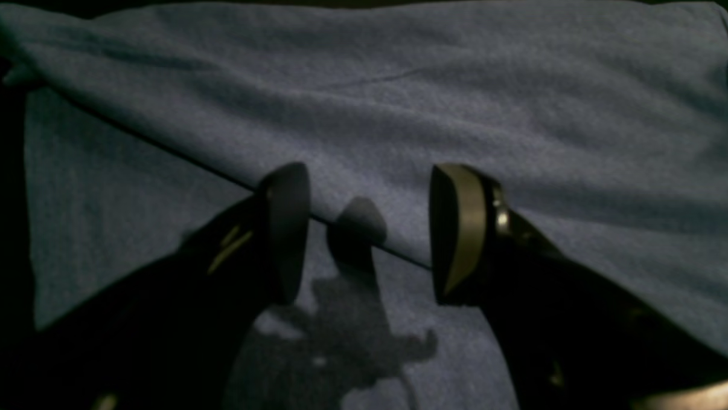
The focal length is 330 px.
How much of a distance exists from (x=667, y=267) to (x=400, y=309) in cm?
16.7

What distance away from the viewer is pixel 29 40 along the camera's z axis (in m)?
0.18

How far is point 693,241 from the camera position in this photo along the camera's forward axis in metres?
0.20

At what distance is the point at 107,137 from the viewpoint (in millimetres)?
186

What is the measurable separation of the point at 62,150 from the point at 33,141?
1.7 cm

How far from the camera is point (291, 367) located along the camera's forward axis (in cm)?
15.1

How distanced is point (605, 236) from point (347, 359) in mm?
169

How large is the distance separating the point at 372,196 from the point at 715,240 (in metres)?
0.23

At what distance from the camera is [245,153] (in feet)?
0.60

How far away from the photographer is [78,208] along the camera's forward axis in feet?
0.55

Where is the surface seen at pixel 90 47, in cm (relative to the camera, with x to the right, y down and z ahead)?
(-15.6, -9.0, 19.3)

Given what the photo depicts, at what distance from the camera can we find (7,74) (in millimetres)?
186

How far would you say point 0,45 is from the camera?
7.36 inches

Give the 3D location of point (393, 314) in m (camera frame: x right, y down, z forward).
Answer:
(0.015, 0.056, 0.166)
